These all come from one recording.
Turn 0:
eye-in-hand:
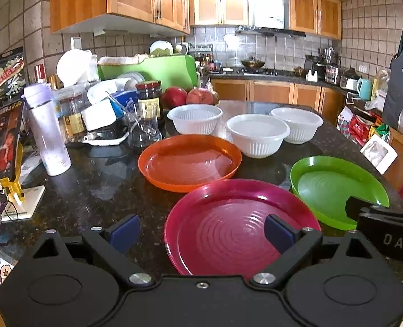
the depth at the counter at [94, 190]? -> 33.6 cm
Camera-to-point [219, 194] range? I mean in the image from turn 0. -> 30.3 cm
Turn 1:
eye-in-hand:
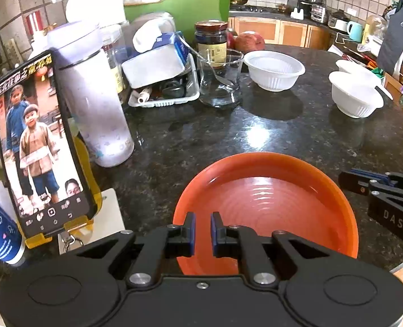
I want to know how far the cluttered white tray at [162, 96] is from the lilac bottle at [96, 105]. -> 15.4 cm
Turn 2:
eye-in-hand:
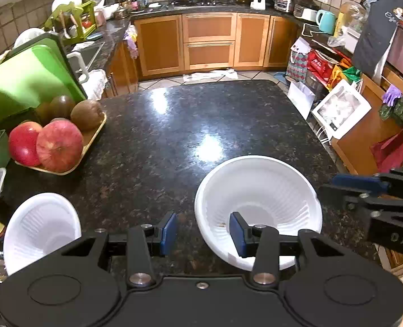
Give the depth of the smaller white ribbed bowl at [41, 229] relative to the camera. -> 21.5 cm
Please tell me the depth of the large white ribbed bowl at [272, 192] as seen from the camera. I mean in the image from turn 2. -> 24.1 cm
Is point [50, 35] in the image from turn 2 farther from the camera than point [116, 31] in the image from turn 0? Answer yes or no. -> no
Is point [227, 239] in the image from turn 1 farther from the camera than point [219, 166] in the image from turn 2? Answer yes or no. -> no
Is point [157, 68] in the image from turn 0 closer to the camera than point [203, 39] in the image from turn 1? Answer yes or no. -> no
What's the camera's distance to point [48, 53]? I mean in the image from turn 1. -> 14.4 cm
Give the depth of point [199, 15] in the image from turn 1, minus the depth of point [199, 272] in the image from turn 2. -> 34.4 cm
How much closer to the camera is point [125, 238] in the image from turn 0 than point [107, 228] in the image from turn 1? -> 10.2 cm
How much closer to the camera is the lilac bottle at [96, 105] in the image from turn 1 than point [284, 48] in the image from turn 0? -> 247.2 cm
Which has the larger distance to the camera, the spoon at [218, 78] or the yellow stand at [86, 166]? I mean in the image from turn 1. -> the spoon
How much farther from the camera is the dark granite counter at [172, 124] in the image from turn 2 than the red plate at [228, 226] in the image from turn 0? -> 10.5 cm
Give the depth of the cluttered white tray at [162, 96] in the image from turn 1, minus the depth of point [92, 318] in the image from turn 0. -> 31.6 cm
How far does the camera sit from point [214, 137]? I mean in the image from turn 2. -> 34.2 cm
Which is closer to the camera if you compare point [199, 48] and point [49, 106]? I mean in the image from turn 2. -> point [49, 106]
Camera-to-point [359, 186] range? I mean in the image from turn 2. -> 15.0 cm
